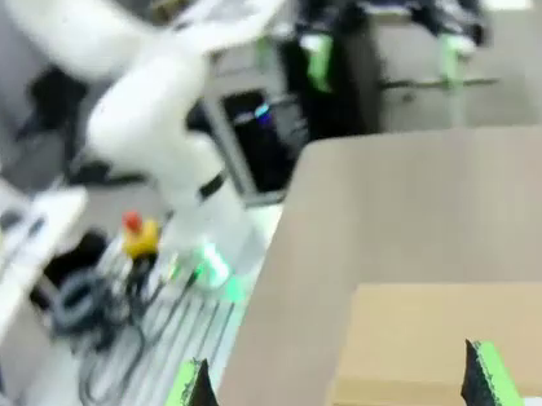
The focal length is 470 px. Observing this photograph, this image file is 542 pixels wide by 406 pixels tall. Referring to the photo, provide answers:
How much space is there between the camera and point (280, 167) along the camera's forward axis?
197.5 cm

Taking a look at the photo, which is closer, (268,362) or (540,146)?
(268,362)

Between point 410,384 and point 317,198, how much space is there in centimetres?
41.0

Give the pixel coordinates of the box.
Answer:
(524, 387)

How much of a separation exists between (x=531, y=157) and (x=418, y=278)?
292 millimetres

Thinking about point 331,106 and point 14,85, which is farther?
point 14,85

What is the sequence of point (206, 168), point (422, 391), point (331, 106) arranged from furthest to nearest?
1. point (331, 106)
2. point (206, 168)
3. point (422, 391)

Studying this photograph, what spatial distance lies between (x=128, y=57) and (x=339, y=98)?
1.15 metres

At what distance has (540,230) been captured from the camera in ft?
1.74

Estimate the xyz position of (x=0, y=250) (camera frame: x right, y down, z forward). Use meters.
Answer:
(-0.612, 0.090, 0.946)

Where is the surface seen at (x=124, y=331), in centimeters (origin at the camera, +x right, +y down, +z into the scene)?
(-26.7, 22.5, 80.3)

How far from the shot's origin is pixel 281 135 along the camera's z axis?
1939mm

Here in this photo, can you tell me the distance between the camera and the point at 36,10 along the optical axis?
515mm

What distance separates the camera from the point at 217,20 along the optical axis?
6.164 ft

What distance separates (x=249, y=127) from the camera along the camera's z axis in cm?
187.5

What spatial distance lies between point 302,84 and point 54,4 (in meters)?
1.23

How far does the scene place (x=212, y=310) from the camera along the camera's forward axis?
29.92 inches

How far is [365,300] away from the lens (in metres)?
0.41
